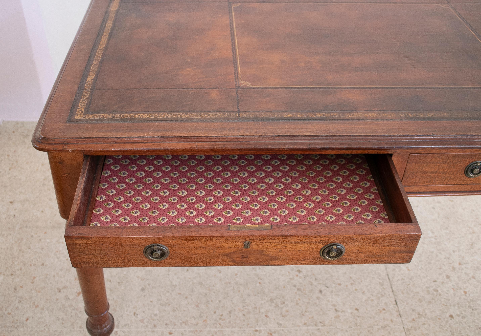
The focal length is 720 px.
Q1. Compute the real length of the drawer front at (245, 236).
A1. 0.530m

